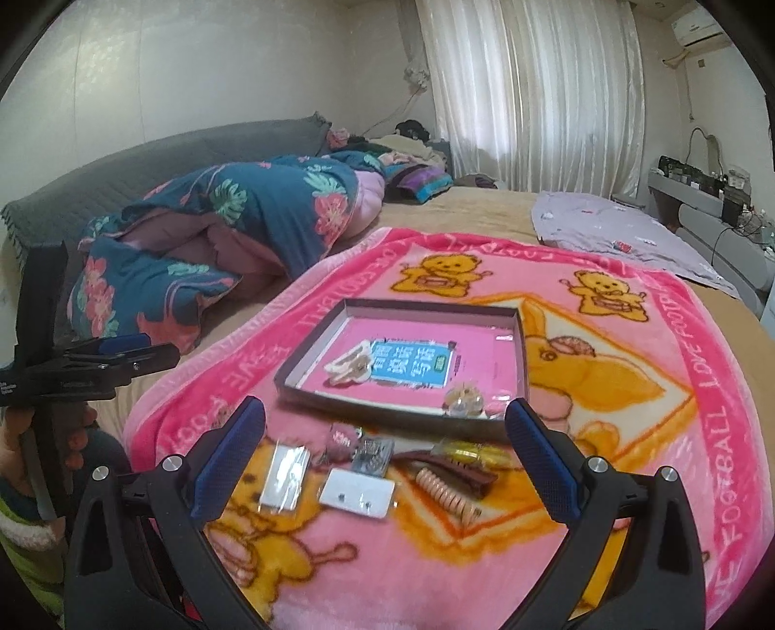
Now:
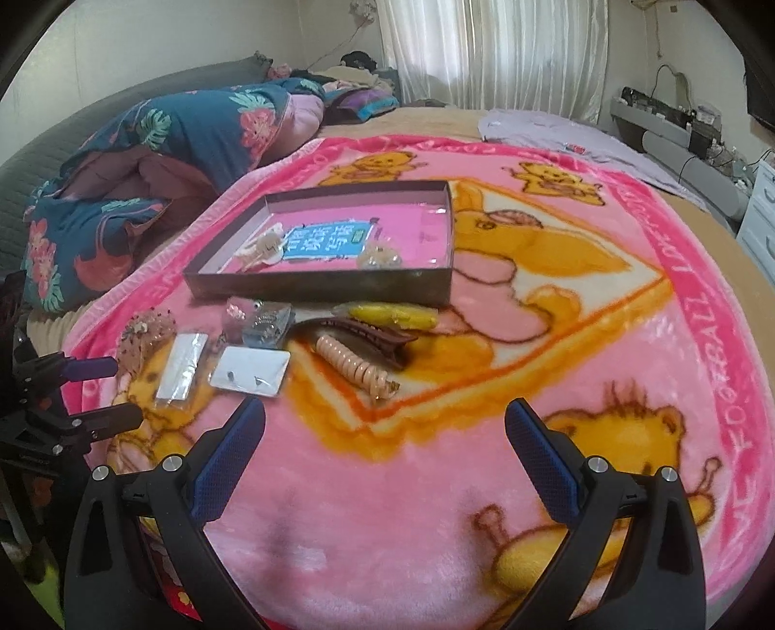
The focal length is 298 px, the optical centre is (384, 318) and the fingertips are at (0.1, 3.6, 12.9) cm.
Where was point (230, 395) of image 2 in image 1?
[340, 512]
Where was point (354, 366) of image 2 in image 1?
[450, 498]
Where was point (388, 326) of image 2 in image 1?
[476, 466]
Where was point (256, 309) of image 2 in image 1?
[358, 436]
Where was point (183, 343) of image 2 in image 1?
[285, 455]
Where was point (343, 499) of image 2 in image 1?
[435, 593]
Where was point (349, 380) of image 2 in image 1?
[444, 507]
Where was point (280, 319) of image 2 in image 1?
[383, 450]
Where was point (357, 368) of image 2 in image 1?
[452, 500]
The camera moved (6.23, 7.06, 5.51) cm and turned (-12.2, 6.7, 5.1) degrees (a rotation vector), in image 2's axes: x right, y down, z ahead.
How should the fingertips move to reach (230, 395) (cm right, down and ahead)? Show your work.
In image 1: (340, 512)
Lens distortion: too large to triangulate
Depth: about 20.3 cm
Right of the camera: about -11.9 cm
Down from the camera: about 6.0 cm
Offset = (right, down, depth) - fingertips = (-11.9, 6.0, 20.3) - (0.1, 3.6, 12.9) = (-12.0, 2.4, 7.4) cm
Would the fingertips close on that exact spot? no
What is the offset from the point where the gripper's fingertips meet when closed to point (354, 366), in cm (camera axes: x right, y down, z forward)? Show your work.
In image 1: (450, 498)
Lens distortion: too large to triangulate
Depth: about 20.5 cm
Right of the camera = (x - centre x) * depth / focal length = (354 - 384) * 20.5 / 298 = -2.1 cm
Down from the camera = (y - centre y) * depth / focal length = (366 - 318) * 20.5 / 298 = 3.3 cm
Offset = (right, down, depth) - fingertips = (-2.1, 3.3, 20.5) - (0.1, 3.6, 12.9) = (-2.2, -0.3, 7.6) cm
Would the fingertips close on that exact spot? no
